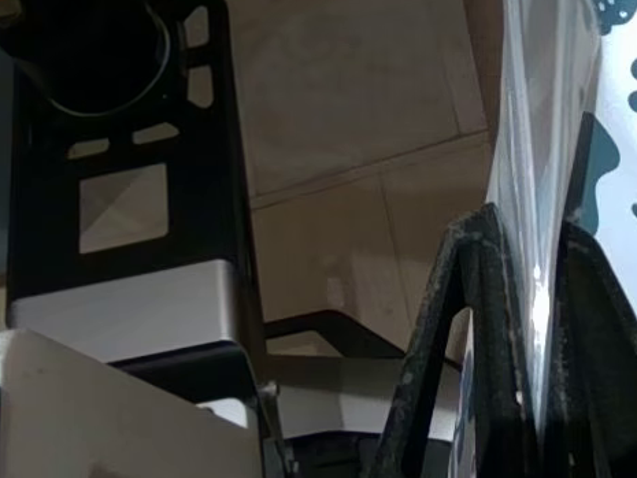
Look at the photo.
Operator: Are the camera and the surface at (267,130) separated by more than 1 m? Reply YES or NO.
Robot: YES.
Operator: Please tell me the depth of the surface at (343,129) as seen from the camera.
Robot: 1.283 m.
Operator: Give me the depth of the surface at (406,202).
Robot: 1.195 m.
